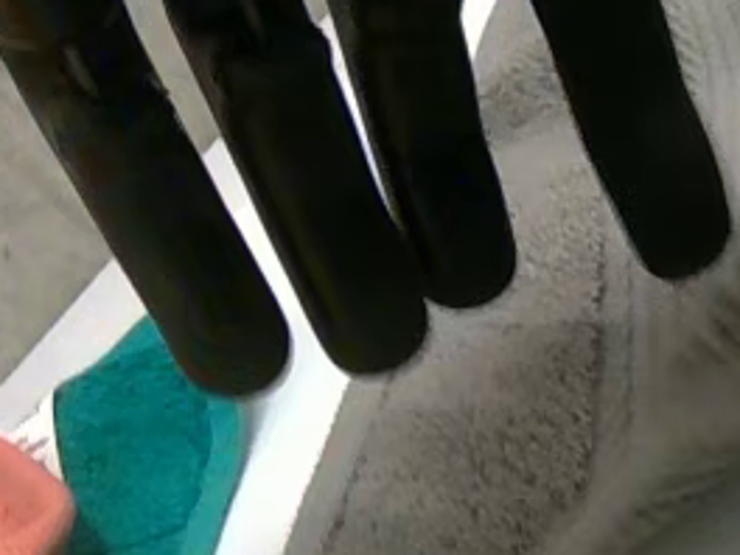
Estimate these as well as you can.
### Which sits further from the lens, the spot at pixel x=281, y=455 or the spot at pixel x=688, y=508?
The spot at pixel x=281, y=455, by depth.

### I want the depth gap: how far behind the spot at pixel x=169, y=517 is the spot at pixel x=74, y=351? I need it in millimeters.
About 251 mm further away.

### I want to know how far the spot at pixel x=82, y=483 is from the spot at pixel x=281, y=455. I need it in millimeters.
I get 52 mm.

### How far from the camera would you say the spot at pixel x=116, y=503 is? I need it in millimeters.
253 mm, roughly.

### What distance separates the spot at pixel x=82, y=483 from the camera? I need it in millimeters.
It's roughly 261 mm from the lens.

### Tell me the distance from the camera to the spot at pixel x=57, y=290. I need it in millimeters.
I'd estimate 588 mm.

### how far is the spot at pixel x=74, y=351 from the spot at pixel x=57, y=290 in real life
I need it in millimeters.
103 mm or so.

